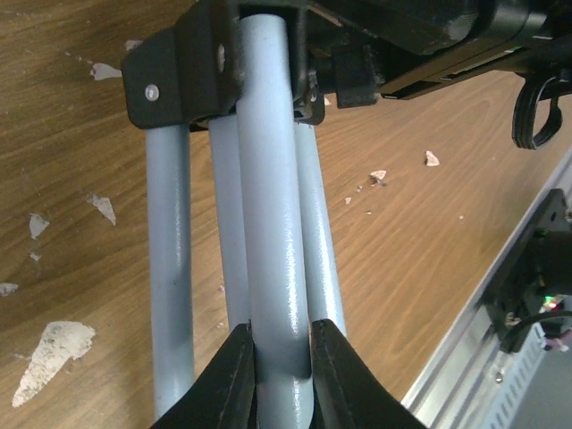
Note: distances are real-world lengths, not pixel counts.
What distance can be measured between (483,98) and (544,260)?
0.538ft

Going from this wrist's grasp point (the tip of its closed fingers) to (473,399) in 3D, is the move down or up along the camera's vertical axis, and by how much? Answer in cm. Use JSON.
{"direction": "down", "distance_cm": 11.7}

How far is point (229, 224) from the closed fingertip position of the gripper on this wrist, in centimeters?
3.6

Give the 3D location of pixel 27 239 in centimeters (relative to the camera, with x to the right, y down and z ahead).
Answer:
(-9.8, 0.8, 13.2)

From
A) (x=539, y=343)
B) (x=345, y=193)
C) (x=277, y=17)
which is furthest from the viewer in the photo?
(x=539, y=343)

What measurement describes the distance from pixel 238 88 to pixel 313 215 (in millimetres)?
47

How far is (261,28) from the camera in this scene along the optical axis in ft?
0.259

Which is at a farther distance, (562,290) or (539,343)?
(539,343)

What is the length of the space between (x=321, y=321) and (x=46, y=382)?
11.4 centimetres

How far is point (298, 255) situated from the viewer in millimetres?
83

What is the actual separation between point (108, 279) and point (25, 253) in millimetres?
31

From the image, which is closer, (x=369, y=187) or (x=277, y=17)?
(x=277, y=17)

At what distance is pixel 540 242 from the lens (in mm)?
338

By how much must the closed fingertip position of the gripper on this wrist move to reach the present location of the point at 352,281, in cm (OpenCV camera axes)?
(4.2, 0.6, 12.7)

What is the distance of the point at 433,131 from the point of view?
28.1cm

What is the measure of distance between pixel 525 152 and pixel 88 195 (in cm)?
41.6

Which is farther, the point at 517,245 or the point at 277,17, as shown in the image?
the point at 517,245

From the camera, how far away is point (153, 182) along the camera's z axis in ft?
0.351

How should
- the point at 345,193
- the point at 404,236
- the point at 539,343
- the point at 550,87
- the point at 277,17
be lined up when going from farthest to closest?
the point at 539,343, the point at 404,236, the point at 345,193, the point at 550,87, the point at 277,17

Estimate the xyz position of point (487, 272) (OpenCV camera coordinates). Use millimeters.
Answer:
(184, 49, 316)

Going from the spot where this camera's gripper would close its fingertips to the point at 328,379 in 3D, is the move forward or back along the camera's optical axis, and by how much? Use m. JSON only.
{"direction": "back", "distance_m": 0.029}

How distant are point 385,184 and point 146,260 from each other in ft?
0.542

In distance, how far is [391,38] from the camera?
0.089 metres

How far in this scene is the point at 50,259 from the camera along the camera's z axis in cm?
13.5

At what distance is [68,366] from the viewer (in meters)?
0.136

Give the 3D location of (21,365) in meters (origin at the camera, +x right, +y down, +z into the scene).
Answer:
(-0.097, 0.055, 0.128)

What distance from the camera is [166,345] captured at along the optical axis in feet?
0.350
